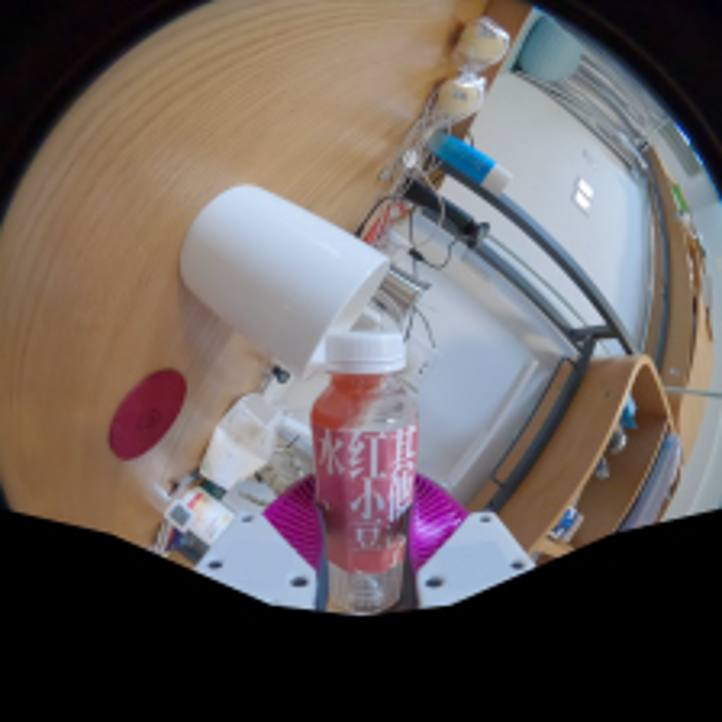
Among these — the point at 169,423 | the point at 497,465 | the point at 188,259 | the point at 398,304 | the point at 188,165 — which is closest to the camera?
the point at 188,165

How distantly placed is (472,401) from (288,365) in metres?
0.530

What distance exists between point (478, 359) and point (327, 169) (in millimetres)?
497

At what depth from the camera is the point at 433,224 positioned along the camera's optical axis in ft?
1.801

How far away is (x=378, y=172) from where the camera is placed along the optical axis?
261 mm

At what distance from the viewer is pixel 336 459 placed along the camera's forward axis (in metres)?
0.103

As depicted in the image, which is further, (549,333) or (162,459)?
(549,333)

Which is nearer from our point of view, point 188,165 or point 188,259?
point 188,165

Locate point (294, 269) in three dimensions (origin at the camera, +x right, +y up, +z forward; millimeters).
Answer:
(-26, 35, 103)

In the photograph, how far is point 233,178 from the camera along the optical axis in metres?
0.108

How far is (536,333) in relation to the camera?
1.867 ft

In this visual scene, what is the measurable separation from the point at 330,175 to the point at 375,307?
26.3 centimetres

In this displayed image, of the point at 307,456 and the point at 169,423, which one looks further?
the point at 307,456

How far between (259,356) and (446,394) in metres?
0.389

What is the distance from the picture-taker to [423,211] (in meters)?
0.526

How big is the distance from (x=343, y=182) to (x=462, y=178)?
0.860ft

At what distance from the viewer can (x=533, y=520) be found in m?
0.354

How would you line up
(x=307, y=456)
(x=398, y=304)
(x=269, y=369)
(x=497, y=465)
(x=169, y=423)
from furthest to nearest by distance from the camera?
(x=307, y=456) > (x=497, y=465) > (x=398, y=304) > (x=269, y=369) > (x=169, y=423)

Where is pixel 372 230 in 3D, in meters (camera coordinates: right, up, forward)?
(0.016, 0.200, 0.404)

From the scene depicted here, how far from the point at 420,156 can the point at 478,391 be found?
46.6cm

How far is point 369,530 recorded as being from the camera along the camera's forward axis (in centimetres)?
10.4

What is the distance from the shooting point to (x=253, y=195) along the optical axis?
0.115 metres

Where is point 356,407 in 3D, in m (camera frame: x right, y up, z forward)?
(-0.002, -0.018, 0.104)
